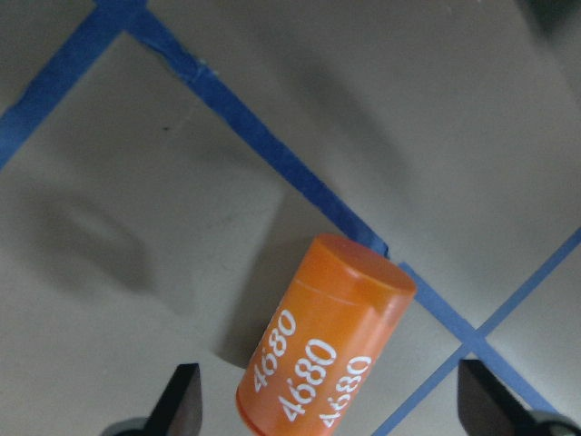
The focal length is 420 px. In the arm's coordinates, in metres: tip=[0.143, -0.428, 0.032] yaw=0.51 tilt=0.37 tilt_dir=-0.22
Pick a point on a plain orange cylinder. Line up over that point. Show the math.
Plain orange cylinder: at (348, 297)
Spot straight below the gripper: (323, 366)
Error right in the picture ≈ 0.011 m
Error up in the picture ≈ 0.027 m
Picture right, in the arm's axes = (cos(yaw), sin(yaw)) = (cos(0.51), sin(0.51)) = (0.873, 0.488)
Picture up, in the arm's axes = (-sin(yaw), cos(yaw)) = (-0.488, 0.873)
Move = error right · picture right + error up · picture up = 0.011 · (0.873, 0.488) + 0.027 · (-0.488, 0.873) = (-0.004, 0.029) m
Target = tip + move = (0.143, -0.428) + (-0.004, 0.029) = (0.139, -0.399) m
Length of the move = √((-0.004)² + 0.029²) = 0.029 m
Already lined up (within 0.02 m)? 0.029 ≥ 0.02, so no
